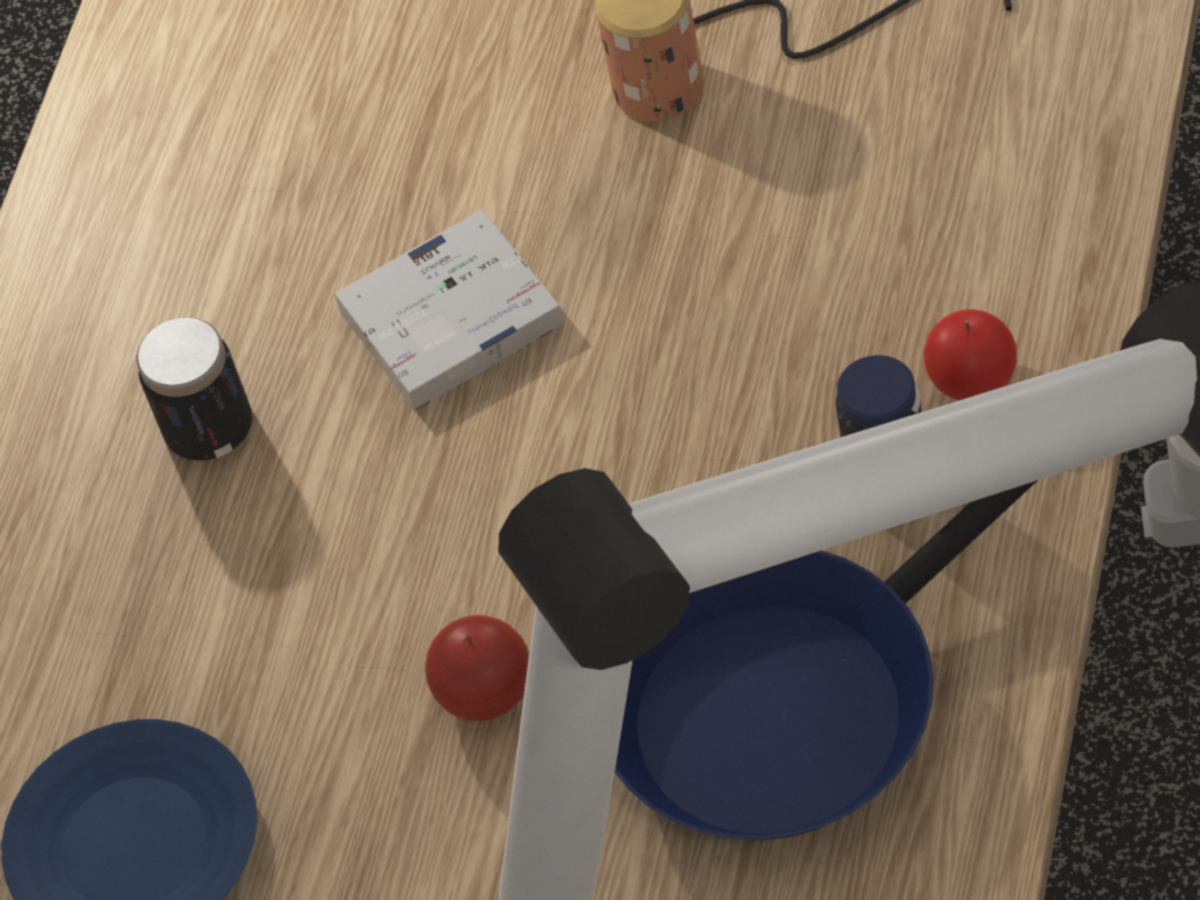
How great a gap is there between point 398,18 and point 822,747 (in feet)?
2.603

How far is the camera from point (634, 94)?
9.481ft

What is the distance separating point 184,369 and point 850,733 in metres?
0.569

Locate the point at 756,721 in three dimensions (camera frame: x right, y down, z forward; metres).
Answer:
(0.111, 0.192, 2.585)

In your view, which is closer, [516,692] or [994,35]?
[516,692]

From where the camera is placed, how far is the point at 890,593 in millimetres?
2582

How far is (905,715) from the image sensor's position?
2559 millimetres

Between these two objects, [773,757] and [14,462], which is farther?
[14,462]

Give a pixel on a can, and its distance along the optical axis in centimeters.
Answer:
[651, 56], 284.8 centimeters

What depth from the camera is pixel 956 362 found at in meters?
2.674

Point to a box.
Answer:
[449,309]

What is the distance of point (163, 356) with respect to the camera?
8.939ft

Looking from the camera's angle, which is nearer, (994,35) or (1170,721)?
(994,35)

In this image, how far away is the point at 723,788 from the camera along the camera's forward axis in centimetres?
255.8

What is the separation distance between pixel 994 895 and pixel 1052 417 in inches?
19.51

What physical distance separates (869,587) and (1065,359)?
264mm

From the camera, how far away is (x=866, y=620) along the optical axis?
2.606 metres

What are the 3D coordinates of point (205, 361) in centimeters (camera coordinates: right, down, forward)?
(-29.3, -6.6, 271.6)

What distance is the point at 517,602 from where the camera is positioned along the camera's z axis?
8.777 ft
